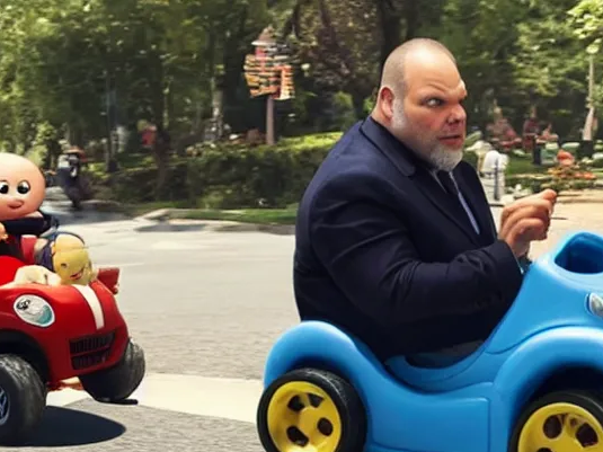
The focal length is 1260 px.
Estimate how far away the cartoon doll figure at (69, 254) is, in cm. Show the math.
Edge pixels: (34, 259), (91, 259)
True size ≈ 27.3 cm
Size in pixels = 91 − 34 = 57 px
Distance = focal length × true size / size in pixels = 1260 × 27.3 / 57 = 603.5 cm
